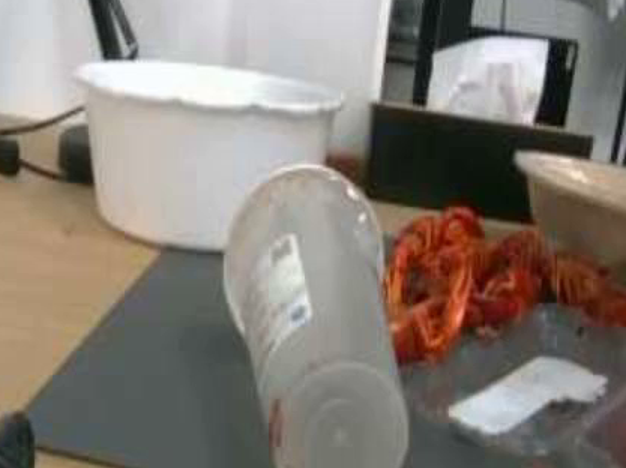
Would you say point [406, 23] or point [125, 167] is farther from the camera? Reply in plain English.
Between point [406, 23] and point [125, 167], the object deeper in the scene is point [406, 23].
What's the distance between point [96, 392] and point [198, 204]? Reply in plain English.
Measured point to point, point [96, 392] and point [198, 204] are 202 mm apart.
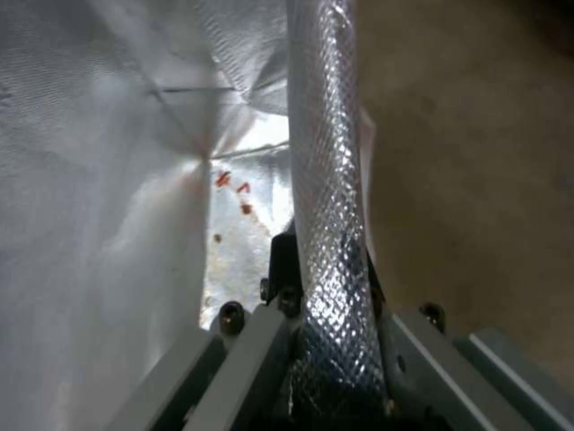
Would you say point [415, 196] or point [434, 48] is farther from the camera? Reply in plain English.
Between point [415, 196] and point [434, 48], the object deeper in the scene is point [434, 48].
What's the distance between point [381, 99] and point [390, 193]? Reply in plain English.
Measured point to point, point [381, 99] and point [390, 193] are 194 mm apart.
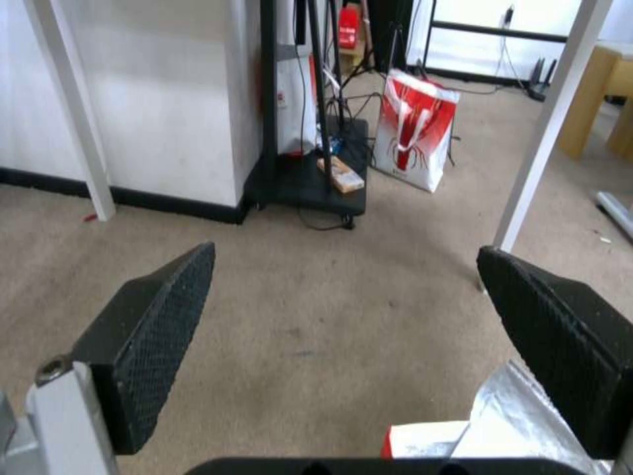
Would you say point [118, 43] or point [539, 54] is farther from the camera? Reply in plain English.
Between point [118, 43] and point [539, 54], the object deeper in the scene is point [539, 54].
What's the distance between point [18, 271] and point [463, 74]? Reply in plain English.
Measured point to point, point [18, 271] and point [463, 74] are 2981 mm apart.
